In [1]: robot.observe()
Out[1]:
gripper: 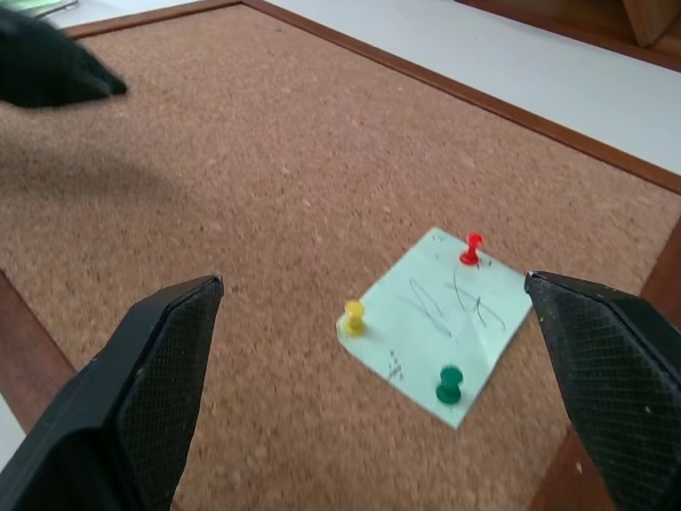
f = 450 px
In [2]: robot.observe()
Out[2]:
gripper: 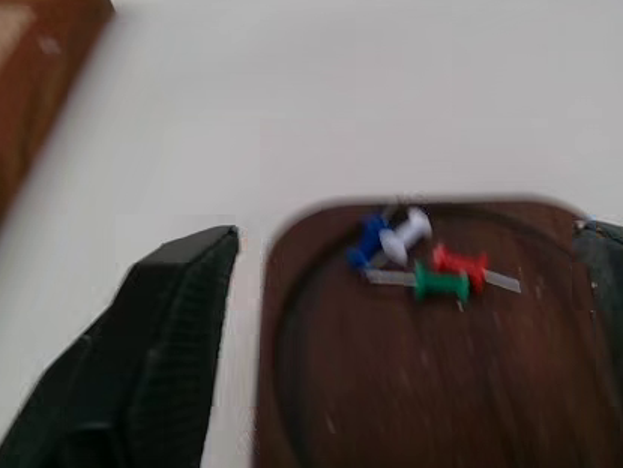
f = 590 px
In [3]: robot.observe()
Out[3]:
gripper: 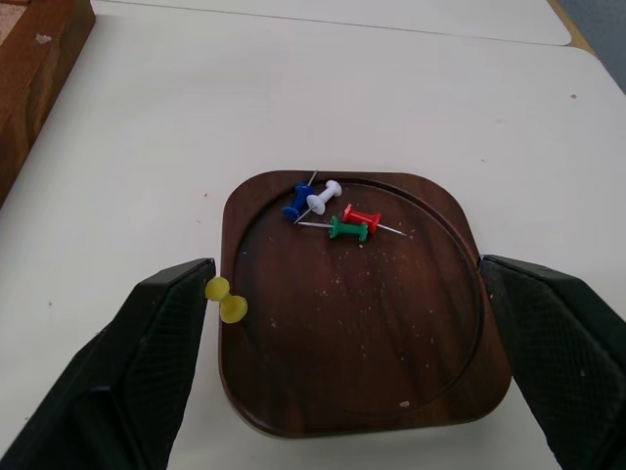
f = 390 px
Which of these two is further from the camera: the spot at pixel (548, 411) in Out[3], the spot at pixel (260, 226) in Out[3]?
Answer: the spot at pixel (260, 226) in Out[3]
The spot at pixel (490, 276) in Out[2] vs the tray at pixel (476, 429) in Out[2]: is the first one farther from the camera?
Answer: yes
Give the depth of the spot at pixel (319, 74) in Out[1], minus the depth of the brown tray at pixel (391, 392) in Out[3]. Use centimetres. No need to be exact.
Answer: 18 cm
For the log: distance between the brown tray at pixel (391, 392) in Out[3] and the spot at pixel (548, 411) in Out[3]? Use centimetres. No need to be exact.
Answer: 5 cm
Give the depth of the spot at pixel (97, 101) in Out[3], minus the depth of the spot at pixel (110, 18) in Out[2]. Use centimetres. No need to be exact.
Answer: -6 cm
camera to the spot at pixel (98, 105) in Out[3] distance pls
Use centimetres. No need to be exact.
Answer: 17 cm
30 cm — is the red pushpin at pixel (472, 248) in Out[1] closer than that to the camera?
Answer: yes
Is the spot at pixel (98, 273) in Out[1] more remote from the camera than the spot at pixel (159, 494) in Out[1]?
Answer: yes
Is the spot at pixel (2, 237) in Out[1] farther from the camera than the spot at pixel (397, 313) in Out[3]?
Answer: yes
